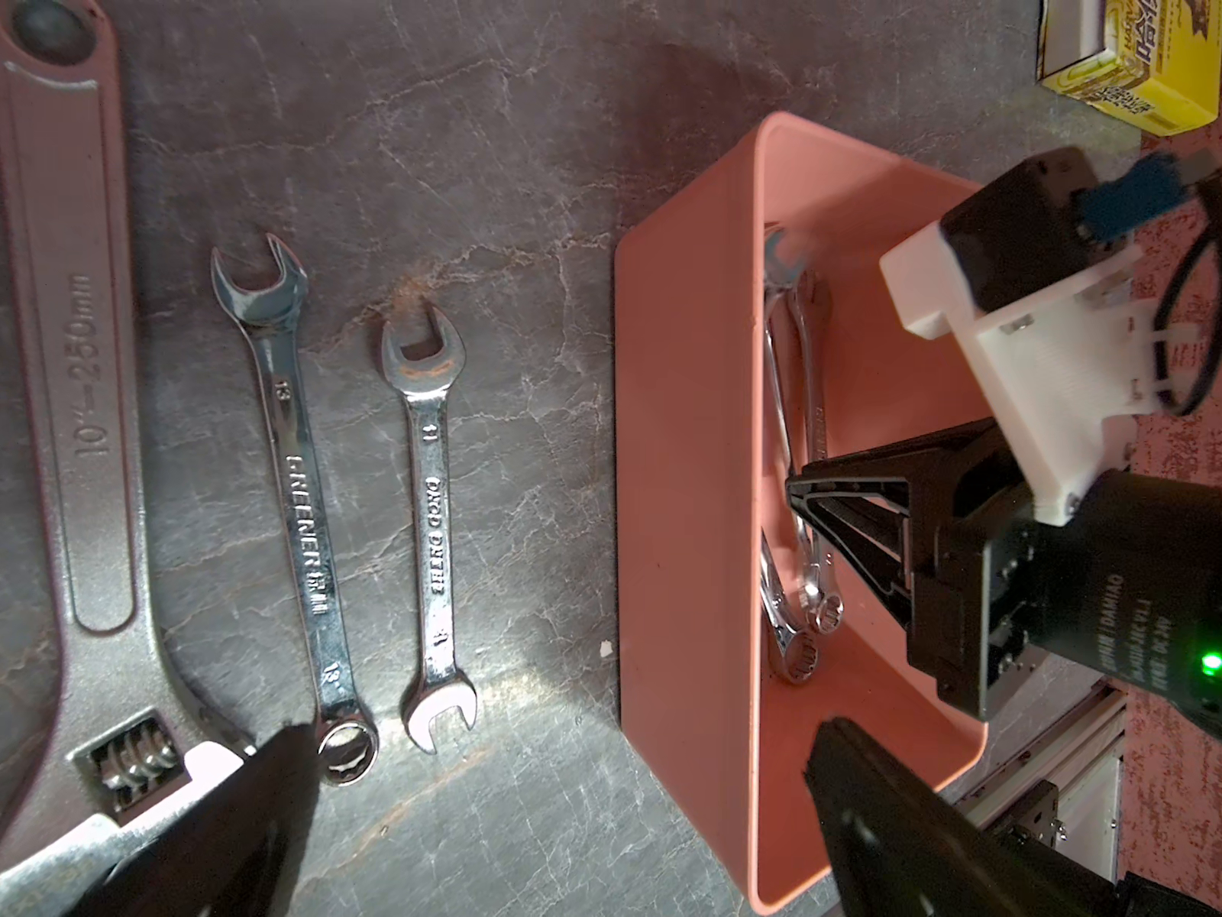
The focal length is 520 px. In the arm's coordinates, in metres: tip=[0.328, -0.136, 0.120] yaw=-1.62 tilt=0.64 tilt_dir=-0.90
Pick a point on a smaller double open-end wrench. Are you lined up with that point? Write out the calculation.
Smaller double open-end wrench: at (426, 377)
Spot straight below the gripper: (425, 589)
Error right in the image ≈ 0.001 m
Error up in the image ≈ 0.070 m
Image right, in the arm's axes = (cos(yaw), sin(yaw)) = (cos(-1.62), sin(-1.62)) = (-0.049, -0.999)
Image up, in the arm's axes = (-sin(yaw), cos(yaw)) = (0.999, -0.049)
Move = error right × image right + error up × image up = 0.001 × (-0.049, -0.999) + 0.070 × (0.999, -0.049) = (0.070, -0.004) m
Target = tip + move = (0.328, -0.136) + (0.070, -0.004) = (0.398, -0.140) m
Length of the move = √(0.070² + (-0.004)²) = 0.070 m
Lined up (within 0.02 m)? 0.070 ≥ 0.02, so no
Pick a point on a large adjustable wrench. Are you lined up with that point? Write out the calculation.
Large adjustable wrench: at (140, 750)
Spot straight below the gripper: (425, 589)
Error right in the image ≈ -0.082 m
Error up in the image ≈ -0.029 m
Image right, in the arm's axes = (cos(yaw), sin(yaw)) = (cos(-1.62), sin(-1.62)) = (-0.049, -0.999)
Image up, in the arm's axes = (-sin(yaw), cos(yaw)) = (0.999, -0.049)
Move = error right × image right + error up × image up = -0.082 × (-0.049, -0.999) + (-0.029) × (0.999, -0.049) = (-0.025, 0.083) m
Target = tip + move = (0.328, -0.136) + (-0.025, 0.083) = (0.303, -0.053) m
Length of the move = √((-0.025)² + 0.083²) = 0.087 m
Lined up (within 0.02 m)? 0.087 ≥ 0.02, so no
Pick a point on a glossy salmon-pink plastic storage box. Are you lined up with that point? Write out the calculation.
Glossy salmon-pink plastic storage box: at (716, 724)
Spot straight below the gripper: (425, 589)
Error right in the image ≈ 0.079 m
Error up in the image ≈ -0.038 m
Image right, in the arm's axes = (cos(yaw), sin(yaw)) = (cos(-1.62), sin(-1.62)) = (-0.049, -0.999)
Image up, in the arm's axes = (-sin(yaw), cos(yaw)) = (0.999, -0.049)
Move = error right × image right + error up × image up = 0.079 × (-0.049, -0.999) + (-0.038) × (0.999, -0.049) = (-0.042, -0.077) m
Target = tip + move = (0.328, -0.136) + (-0.042, -0.077) = (0.286, -0.213) m
Length of the move = √((-0.042)² + (-0.077)²) = 0.088 m
Lined up (within 0.02 m)? 0.088 ≥ 0.02, so no
